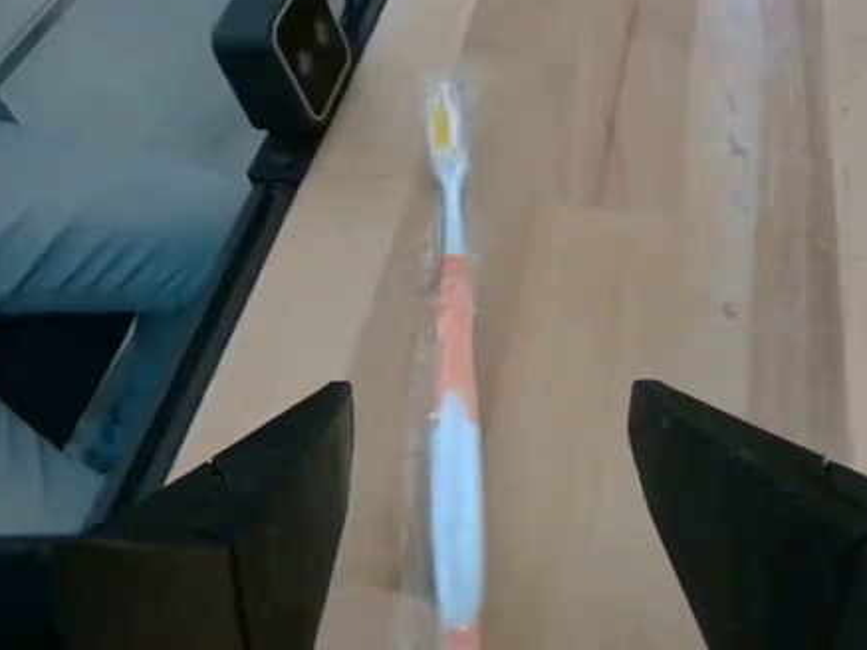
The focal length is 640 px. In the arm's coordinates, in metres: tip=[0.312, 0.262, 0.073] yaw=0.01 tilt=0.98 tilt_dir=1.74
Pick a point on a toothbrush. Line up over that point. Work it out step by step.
Toothbrush: at (457, 530)
Spot straight below the gripper: (530, 520)
Offset right in the picture ~ -0.019 m
Offset up in the picture ~ -0.003 m
Picture right, in the arm's axes = (cos(yaw), sin(yaw)) = (cos(0.01), sin(0.01)) = (1.000, 0.010)
Picture up, in the arm's axes = (-sin(yaw), cos(yaw)) = (-0.010, 1.000)
Move = offset right * picture right + offset up * picture up = -0.019 * (1.000, 0.010) + (-0.003) * (-0.010, 1.000) = (-0.019, -0.003) m
Target = tip + move = (0.312, 0.262) + (-0.019, -0.003) = (0.293, 0.259) m
Distance to move = sqrt((-0.019)**2 + (-0.003)**2) = 0.019 m
Lined up before the move (within 0.02 m)? 0.019 < 0.02, so yes
